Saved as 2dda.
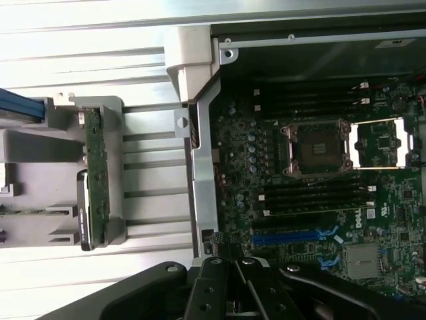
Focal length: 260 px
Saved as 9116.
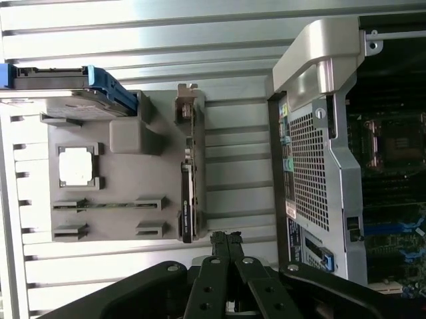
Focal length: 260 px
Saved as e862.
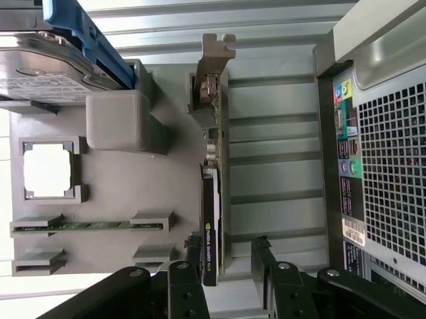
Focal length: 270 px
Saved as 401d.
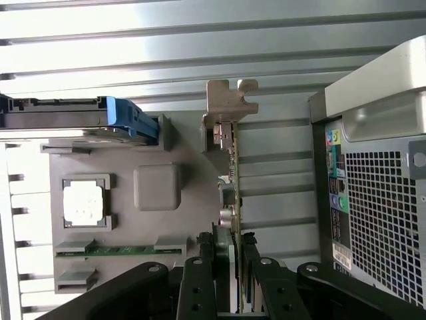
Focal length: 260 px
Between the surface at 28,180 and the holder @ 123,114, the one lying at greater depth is the surface at 28,180.
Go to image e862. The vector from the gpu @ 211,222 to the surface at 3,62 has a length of 0.158 m.
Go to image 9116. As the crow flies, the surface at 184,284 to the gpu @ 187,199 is 0.194 m.
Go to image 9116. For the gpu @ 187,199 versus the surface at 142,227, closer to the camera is the gpu @ 187,199.
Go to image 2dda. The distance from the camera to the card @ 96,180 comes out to 0.307 m.
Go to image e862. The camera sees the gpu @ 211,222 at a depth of 0.198 m.
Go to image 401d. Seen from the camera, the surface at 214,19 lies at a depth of 0.310 m.
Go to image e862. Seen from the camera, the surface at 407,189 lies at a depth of 0.174 m.
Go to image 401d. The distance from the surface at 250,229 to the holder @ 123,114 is 0.218 m.
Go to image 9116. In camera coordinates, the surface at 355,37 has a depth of 0.202 m.
